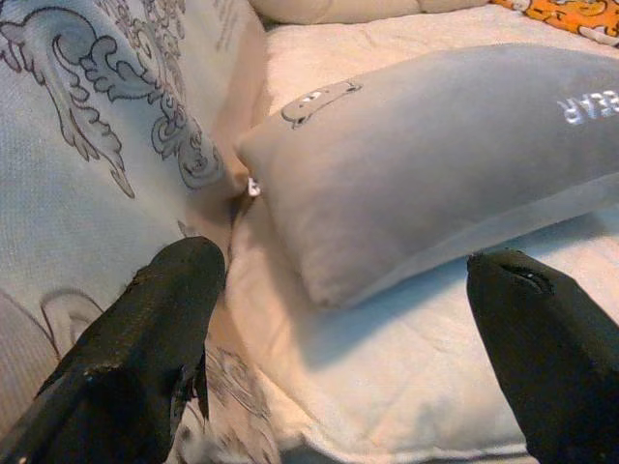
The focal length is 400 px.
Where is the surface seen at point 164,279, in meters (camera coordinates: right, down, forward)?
(-0.029, 0.009, 0.076)

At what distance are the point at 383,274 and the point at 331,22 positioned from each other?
3.129 feet

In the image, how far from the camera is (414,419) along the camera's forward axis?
301mm

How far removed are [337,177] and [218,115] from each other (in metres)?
0.303

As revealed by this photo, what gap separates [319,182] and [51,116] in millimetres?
154

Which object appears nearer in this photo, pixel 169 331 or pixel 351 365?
pixel 169 331

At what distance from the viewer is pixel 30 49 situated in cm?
17.4

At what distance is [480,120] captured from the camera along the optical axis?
0.281m

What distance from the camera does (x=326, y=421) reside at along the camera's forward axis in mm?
288

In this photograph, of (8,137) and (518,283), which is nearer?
(518,283)

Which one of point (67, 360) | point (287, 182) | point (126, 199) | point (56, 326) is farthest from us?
point (287, 182)

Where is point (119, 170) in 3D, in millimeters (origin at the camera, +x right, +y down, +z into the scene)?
(-115, -38, 232)

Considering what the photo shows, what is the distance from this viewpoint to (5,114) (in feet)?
0.497

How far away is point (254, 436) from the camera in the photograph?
0.238 m

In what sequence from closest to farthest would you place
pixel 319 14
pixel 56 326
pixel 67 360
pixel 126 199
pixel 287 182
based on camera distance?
1. pixel 67 360
2. pixel 56 326
3. pixel 126 199
4. pixel 287 182
5. pixel 319 14

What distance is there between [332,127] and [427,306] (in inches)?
6.57

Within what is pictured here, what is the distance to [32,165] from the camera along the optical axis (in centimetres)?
15.9

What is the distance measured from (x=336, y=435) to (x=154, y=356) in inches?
10.20

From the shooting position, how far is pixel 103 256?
19.4 cm

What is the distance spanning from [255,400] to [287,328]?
6.3 centimetres

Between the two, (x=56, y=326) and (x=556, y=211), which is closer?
(x=56, y=326)

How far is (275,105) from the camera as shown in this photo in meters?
0.680

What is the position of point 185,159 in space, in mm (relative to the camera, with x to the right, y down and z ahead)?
(-114, -67, 349)
